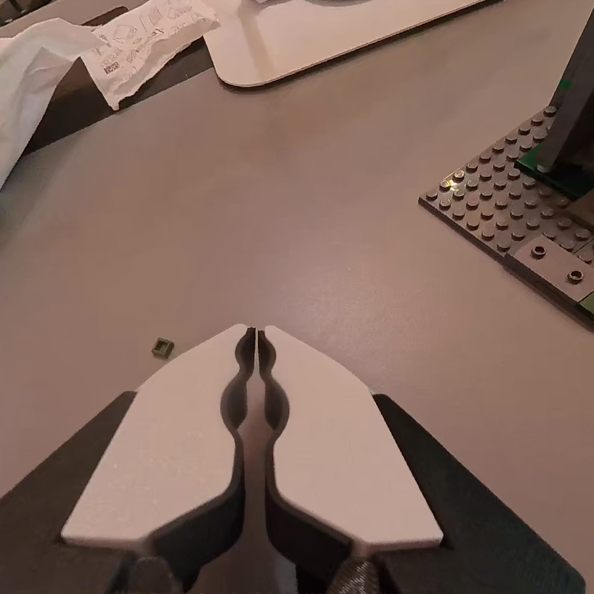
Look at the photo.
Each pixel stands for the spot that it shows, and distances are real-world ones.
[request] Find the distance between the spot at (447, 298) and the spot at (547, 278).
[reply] Estimated: 3.6 cm.
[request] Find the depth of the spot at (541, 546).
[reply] That's 6.2 cm.
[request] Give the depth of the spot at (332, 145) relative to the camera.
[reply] The camera is 23.4 cm from the spot at (332, 145).
